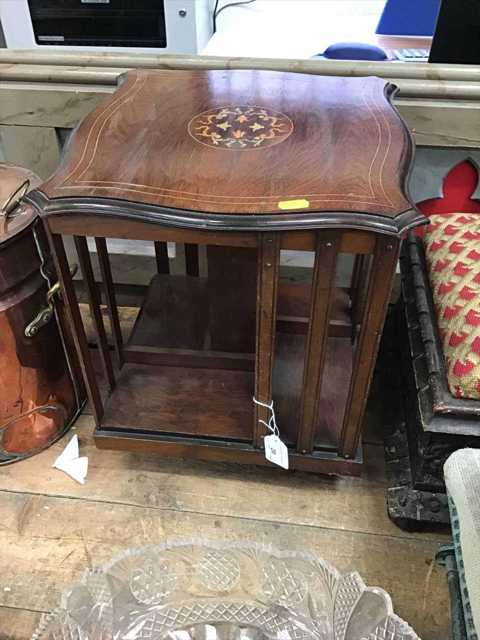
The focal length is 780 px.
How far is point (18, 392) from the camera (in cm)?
104.8
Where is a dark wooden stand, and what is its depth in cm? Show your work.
Position in the image: (243, 250)
Edges: (237, 461), (240, 71)
Size in the image = sqrt((240 - 237)**2 + (461 - 71)**2) = 390 px
True size ~ 46.6 cm
Distance = focal length * true size / size in the image = 780 * 46.6 / 390 = 93.2 cm
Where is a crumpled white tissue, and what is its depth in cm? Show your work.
Position in the image: (72, 461)
Edges: (67, 444), (81, 484)
Size in the image = sqrt((81 - 67)**2 + (484 - 444)**2) = 42 px
True size ~ 6.0 cm
Distance = focal length * true size / size in the image = 780 * 6.0 / 42 = 111.4 cm
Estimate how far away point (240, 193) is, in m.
0.798
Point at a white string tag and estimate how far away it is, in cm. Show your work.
Position in the image: (274, 440)
Edges: (254, 397), (284, 468)
Size in the image = sqrt((284 - 254)**2 + (468 - 397)**2) = 77 px
True size ~ 9.6 cm
Distance = focal length * true size / size in the image = 780 * 9.6 / 77 = 97.2 cm
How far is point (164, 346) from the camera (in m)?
1.111
